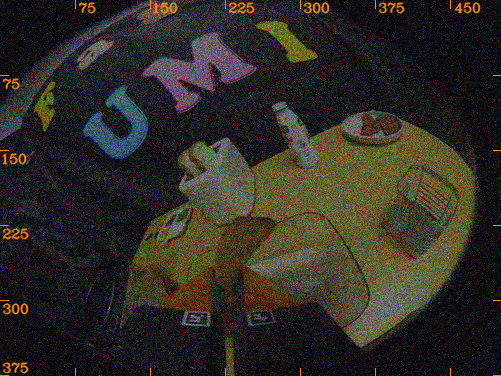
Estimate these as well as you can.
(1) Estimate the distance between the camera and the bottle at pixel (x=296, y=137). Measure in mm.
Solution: Roughly 377 mm
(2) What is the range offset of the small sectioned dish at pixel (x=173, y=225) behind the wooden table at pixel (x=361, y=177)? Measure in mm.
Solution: Roughly 193 mm
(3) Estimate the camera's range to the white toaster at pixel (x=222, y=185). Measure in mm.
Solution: Roughly 344 mm
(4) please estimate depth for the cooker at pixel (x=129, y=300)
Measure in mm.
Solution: Roughly 141 mm
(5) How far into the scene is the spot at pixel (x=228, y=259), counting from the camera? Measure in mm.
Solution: Roughly 99 mm
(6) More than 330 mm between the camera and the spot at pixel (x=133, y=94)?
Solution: Yep
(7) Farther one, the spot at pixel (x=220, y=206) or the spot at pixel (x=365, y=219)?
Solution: The spot at pixel (x=220, y=206)
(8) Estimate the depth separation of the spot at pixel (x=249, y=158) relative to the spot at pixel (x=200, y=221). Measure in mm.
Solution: Roughly 190 mm
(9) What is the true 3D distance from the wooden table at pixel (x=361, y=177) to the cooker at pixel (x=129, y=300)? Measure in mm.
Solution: Roughly 516 mm
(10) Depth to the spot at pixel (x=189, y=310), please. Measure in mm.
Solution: Roughly 62 mm
